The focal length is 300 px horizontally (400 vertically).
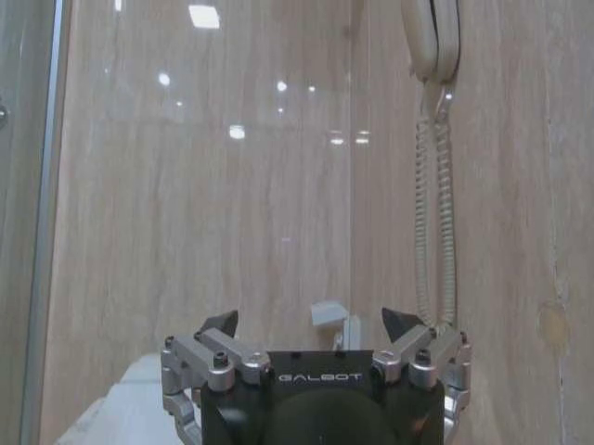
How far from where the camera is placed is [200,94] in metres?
1.10

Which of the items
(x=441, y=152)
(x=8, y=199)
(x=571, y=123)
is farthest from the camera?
(x=8, y=199)

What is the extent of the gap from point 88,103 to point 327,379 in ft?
4.14

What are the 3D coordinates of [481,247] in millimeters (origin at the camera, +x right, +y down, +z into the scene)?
(233, 20, 385)

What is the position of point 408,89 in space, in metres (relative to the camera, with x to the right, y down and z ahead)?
(0.223, -0.211, 0.614)

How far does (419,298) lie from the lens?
0.46 m

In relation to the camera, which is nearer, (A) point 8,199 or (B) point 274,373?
(B) point 274,373

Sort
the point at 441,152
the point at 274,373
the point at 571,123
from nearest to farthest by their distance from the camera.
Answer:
the point at 274,373, the point at 571,123, the point at 441,152

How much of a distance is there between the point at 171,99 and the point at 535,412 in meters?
1.16

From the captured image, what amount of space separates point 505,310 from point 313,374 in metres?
0.30

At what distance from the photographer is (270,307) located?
41.91 inches

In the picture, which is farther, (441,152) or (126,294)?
(126,294)

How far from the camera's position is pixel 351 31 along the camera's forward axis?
1.13 metres

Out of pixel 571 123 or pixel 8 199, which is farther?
pixel 8 199

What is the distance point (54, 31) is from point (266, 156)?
811 mm

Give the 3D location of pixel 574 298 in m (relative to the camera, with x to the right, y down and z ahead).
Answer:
(0.241, 0.047, 0.262)

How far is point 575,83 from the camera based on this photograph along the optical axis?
266 millimetres

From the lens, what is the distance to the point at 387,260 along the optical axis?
0.72m

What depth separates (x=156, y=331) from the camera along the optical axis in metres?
1.03

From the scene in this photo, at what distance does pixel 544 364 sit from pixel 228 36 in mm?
1160

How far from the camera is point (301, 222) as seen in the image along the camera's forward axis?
3.580ft

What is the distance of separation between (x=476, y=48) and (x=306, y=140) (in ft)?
2.44

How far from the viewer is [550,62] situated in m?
0.29
